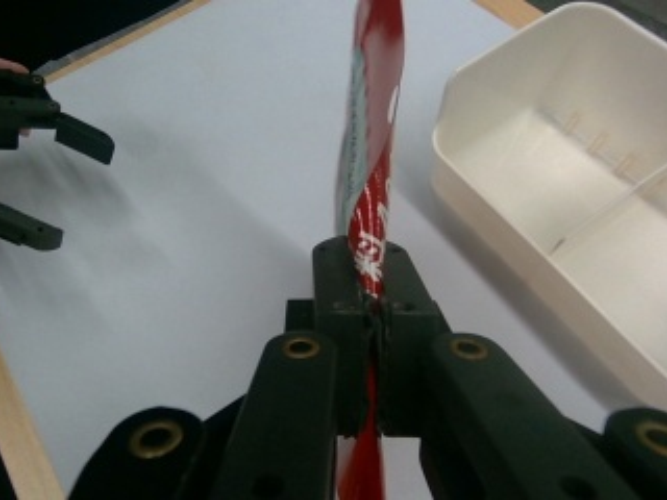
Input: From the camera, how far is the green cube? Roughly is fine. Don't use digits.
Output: Not in the image
Input: From this vantage point, how far off is pixel (586,153)? Roughly is fine. Don't use digits.
Output: Thirty-six centimetres
Input: What's the distance to pixel (121,236) from the camera position? Roughly is fine. Don't use digits.
Output: Thirty-four centimetres
Input: Does the packet fall at a range of less than 20 centimetres from the camera? (yes/no)
Output: Yes
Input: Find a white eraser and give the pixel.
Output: Not in view
